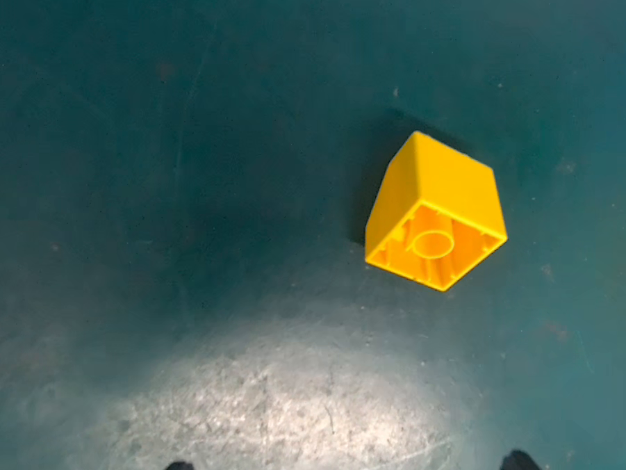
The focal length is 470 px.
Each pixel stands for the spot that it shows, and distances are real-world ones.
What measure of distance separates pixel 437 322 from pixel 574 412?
7.7 cm

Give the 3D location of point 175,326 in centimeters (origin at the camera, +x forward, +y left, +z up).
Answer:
(14.8, 4.1, -2.5)

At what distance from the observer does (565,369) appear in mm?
188

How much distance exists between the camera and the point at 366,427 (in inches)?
6.71

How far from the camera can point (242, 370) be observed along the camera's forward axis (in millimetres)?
156

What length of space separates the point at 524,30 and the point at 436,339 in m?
0.110

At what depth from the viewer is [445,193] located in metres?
0.134

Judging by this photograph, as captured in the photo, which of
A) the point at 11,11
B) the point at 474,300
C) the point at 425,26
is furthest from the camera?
the point at 474,300

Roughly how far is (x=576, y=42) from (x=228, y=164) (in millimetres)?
136

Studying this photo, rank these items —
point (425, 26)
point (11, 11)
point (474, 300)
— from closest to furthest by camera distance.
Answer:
point (11, 11), point (425, 26), point (474, 300)

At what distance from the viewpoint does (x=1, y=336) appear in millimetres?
138

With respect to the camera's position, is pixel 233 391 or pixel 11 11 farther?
pixel 233 391

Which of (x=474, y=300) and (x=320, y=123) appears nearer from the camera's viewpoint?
(x=320, y=123)

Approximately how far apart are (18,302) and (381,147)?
11.4cm

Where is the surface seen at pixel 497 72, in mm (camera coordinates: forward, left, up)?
(159, -66, 54)

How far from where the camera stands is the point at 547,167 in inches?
6.70

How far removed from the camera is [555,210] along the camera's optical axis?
17.4cm

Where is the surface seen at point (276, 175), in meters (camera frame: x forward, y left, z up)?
(0.147, 0.011, 0.018)

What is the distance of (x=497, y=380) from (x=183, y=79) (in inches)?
5.94

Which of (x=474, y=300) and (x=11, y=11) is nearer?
(x=11, y=11)

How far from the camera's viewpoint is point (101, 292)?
0.464 feet

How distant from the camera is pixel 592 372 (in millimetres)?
192

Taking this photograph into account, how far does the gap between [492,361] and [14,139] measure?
17.1 cm
